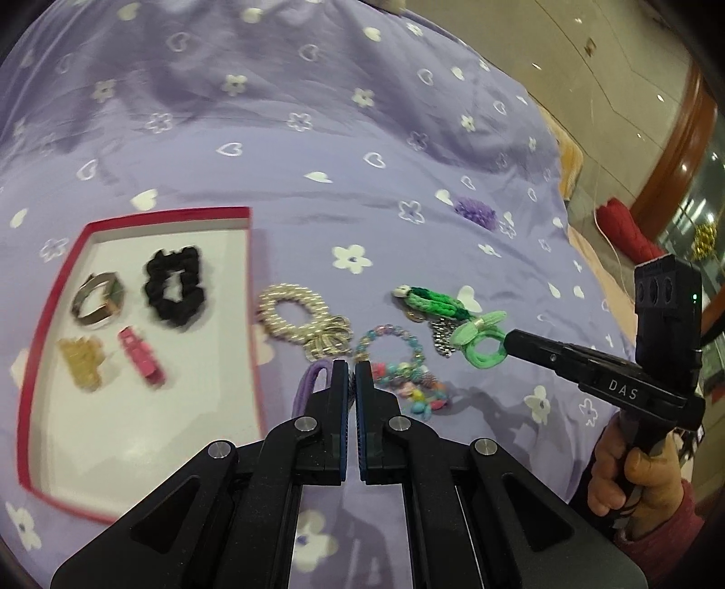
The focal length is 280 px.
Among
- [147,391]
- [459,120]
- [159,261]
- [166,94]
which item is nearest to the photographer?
[147,391]

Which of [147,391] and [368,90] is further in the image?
[368,90]

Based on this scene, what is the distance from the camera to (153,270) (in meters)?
0.205

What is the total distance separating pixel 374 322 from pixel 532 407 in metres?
0.180

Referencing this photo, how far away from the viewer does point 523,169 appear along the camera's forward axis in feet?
1.923

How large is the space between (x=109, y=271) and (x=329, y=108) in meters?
0.440

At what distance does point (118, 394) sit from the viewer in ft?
0.478

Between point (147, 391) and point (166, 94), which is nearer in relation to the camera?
point (147, 391)

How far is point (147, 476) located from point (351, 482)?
0.453 ft

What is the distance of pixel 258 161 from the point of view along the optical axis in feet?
1.138

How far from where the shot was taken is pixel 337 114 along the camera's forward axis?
1.428 ft

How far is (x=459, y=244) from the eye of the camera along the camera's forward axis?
0.377 meters

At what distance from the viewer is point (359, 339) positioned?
0.237m

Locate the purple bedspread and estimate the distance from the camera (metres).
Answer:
[317,136], 0.418 metres

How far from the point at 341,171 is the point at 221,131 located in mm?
205

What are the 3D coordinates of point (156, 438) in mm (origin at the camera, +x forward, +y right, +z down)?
(138, -131, 95)

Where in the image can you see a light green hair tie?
[483,342]

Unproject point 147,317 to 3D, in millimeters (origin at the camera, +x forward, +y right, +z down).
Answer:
(193, -173, 17)

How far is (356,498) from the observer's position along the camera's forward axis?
0.144m

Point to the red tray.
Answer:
[55,494]
